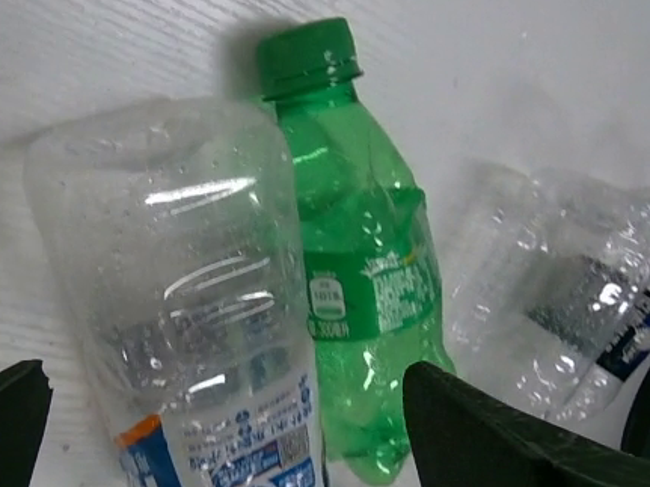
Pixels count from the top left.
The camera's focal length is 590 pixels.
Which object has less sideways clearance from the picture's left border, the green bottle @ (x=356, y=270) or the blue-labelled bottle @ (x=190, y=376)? the blue-labelled bottle
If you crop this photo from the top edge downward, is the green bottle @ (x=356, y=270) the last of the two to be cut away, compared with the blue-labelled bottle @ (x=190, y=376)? no
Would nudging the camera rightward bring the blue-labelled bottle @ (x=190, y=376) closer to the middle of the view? no
